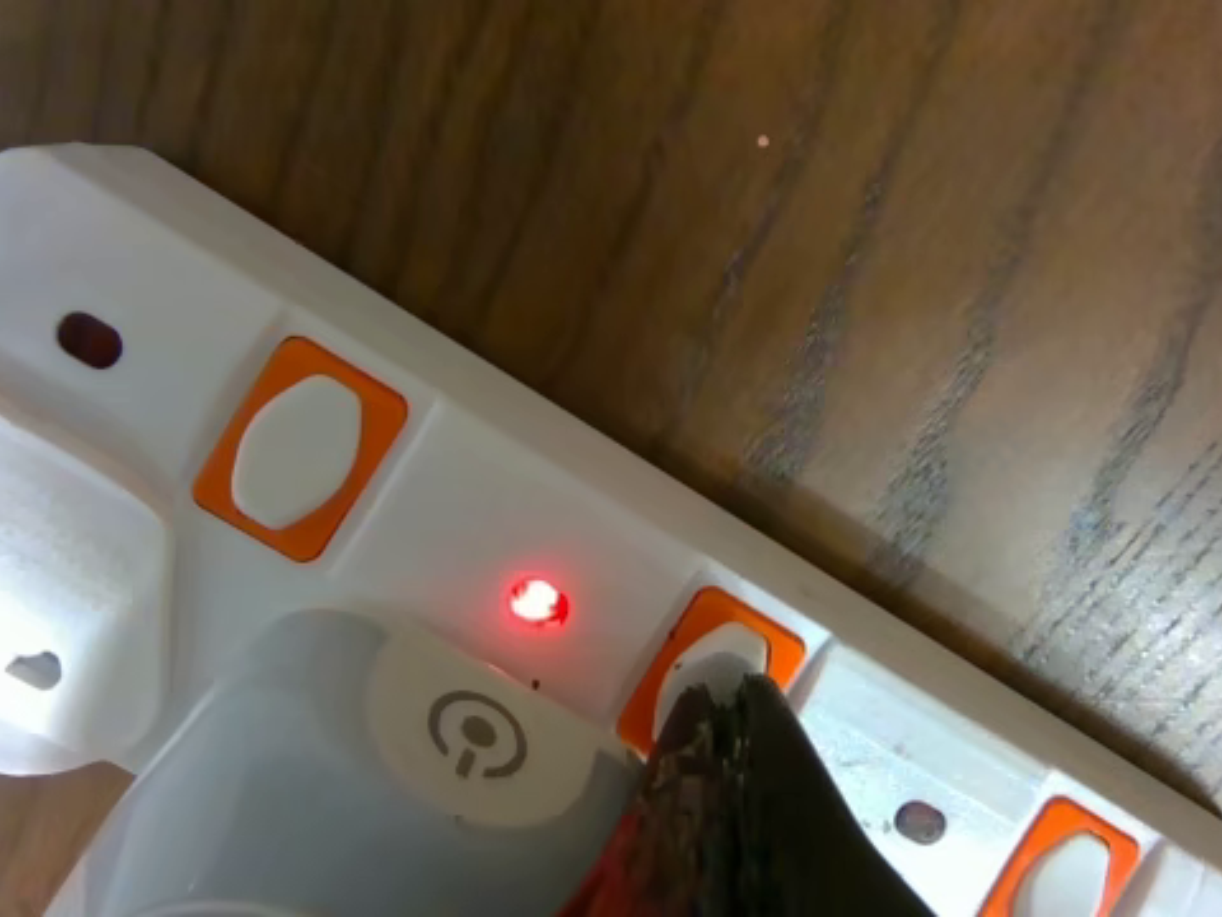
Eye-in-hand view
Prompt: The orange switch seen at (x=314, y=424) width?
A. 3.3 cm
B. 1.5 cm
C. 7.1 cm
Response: B. 1.5 cm

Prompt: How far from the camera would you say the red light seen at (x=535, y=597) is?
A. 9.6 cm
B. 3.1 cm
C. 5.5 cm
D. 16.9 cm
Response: A. 9.6 cm

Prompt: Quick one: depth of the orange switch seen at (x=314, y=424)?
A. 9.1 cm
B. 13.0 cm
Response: A. 9.1 cm

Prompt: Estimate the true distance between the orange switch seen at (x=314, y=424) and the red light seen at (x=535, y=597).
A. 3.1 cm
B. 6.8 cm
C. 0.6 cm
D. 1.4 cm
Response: A. 3.1 cm

